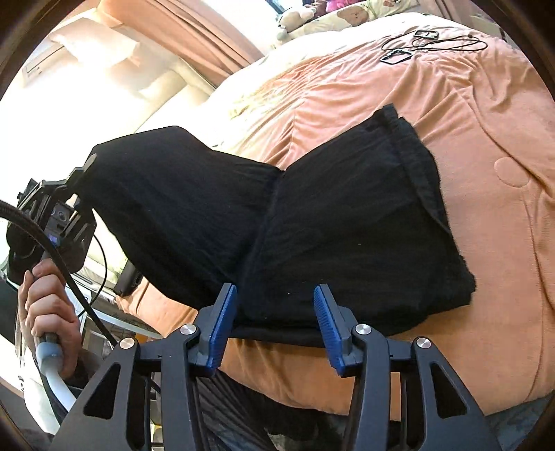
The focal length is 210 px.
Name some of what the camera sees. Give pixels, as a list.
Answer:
- pants (347, 222)
- bedspread (486, 146)

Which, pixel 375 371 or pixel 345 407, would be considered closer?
pixel 375 371

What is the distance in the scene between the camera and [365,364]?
2.36 inches

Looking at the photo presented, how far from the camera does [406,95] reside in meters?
0.28

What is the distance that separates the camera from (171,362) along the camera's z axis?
0.195ft

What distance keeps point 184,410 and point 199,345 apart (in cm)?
3.2

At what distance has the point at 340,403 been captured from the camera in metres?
0.17

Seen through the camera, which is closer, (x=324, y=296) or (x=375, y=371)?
(x=375, y=371)

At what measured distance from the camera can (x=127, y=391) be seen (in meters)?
0.04

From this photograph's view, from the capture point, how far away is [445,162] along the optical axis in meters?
0.20

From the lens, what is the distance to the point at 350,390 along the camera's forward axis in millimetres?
177

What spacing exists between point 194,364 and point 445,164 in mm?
300

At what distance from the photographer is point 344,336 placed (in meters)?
0.07

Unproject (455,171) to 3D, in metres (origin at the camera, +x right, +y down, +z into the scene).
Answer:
(0.210, -0.076, 0.183)

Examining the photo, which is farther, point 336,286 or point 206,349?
point 336,286

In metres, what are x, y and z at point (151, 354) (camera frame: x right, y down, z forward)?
(-0.048, 0.045, 0.064)

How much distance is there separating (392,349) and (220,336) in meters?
0.07
